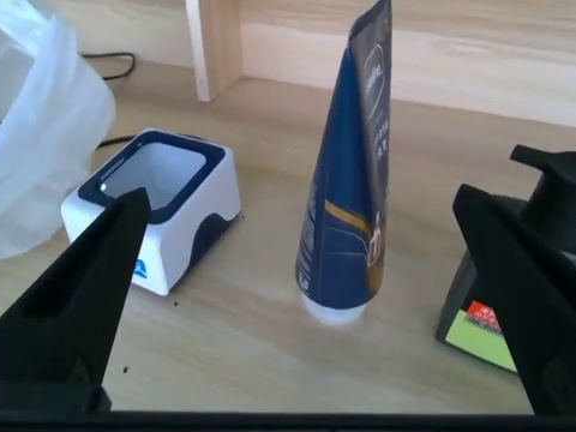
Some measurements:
Depth-wise, which is further back, the green label or the spot at pixel (402, 130)?
=> spot at pixel (402, 130)
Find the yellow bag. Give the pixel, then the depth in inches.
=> not in view
